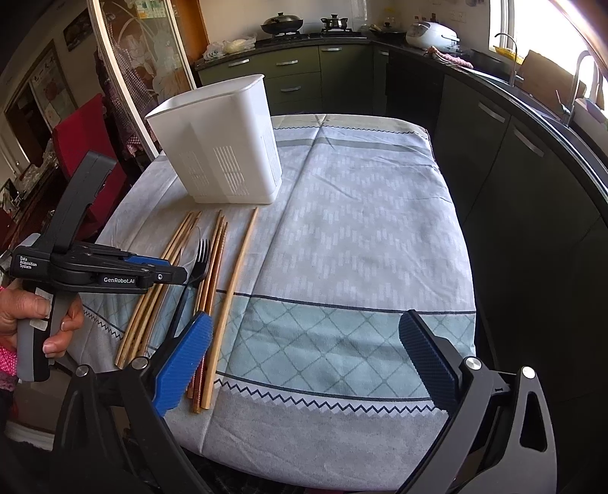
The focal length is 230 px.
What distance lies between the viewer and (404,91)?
98.6 cm

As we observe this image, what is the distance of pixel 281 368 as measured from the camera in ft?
0.610

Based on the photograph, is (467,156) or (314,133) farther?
(467,156)

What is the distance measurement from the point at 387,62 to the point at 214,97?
1.466m

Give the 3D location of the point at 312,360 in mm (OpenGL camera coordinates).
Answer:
(9, -95, -187)

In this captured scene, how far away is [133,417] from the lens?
3.9cm

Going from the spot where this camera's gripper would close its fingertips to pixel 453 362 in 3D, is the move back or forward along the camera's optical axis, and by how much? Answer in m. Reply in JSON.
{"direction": "back", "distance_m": 0.066}

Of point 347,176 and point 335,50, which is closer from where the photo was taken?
point 347,176

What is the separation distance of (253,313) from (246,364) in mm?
51

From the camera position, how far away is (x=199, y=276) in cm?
24.5

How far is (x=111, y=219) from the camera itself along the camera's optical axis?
1.165ft

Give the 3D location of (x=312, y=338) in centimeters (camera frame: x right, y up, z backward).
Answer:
(0.9, -7.8, -19.8)

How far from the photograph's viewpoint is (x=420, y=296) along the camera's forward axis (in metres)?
0.206

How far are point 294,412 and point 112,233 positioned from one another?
418 mm

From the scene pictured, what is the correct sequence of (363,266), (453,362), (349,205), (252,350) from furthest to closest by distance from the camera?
(349,205)
(363,266)
(252,350)
(453,362)

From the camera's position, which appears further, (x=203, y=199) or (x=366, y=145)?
(x=366, y=145)

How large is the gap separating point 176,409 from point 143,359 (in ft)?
0.539

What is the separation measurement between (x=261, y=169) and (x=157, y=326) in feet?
0.708

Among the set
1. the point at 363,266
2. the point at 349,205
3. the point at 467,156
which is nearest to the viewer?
the point at 363,266

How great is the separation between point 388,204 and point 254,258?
0.572 ft

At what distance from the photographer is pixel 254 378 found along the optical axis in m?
0.182

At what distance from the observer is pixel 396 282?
21.8 cm

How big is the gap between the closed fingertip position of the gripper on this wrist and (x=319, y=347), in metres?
0.082

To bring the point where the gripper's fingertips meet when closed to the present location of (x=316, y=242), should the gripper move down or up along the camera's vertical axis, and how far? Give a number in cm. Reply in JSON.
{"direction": "up", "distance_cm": 4.5}

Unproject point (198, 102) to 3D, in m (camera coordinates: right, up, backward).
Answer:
(-0.100, 0.142, -0.176)

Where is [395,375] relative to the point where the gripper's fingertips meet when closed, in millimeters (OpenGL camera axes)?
(78, -70, -40)

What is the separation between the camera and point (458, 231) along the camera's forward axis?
242 mm
